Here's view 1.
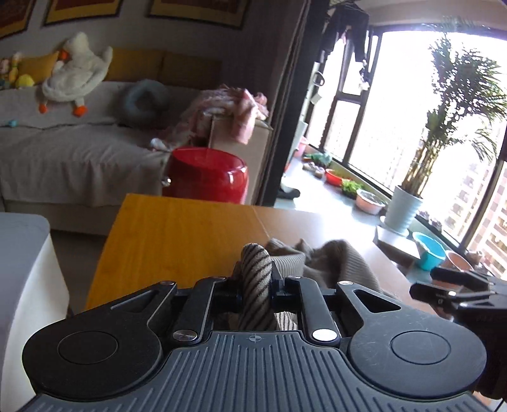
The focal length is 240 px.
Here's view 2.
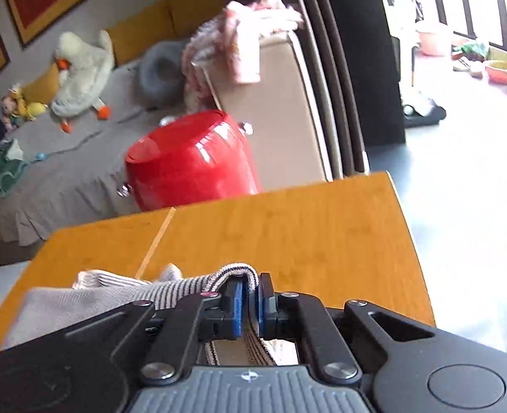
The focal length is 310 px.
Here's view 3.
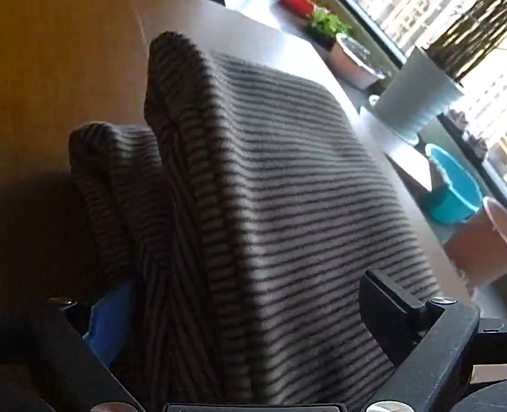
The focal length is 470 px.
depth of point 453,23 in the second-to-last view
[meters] ~2.518 m.
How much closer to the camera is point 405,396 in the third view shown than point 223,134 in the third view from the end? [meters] 0.802 m.
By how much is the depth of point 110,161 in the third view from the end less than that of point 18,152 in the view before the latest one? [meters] 0.872 m.
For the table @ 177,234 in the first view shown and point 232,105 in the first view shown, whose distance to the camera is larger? Point 232,105 in the first view shown.
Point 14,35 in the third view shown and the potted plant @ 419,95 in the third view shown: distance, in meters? ~1.954 m.
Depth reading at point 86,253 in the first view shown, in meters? ~0.864 m.
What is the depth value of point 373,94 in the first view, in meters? ~2.560 m.
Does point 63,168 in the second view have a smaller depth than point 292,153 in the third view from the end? Yes.
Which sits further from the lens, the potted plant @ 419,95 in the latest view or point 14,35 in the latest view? The potted plant @ 419,95 in the latest view.
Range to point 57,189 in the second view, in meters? ~1.060 m.
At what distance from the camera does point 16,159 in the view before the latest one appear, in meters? ~1.636 m.
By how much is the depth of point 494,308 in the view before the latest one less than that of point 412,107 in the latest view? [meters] 1.381 m.
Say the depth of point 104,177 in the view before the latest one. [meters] ~0.957 m.
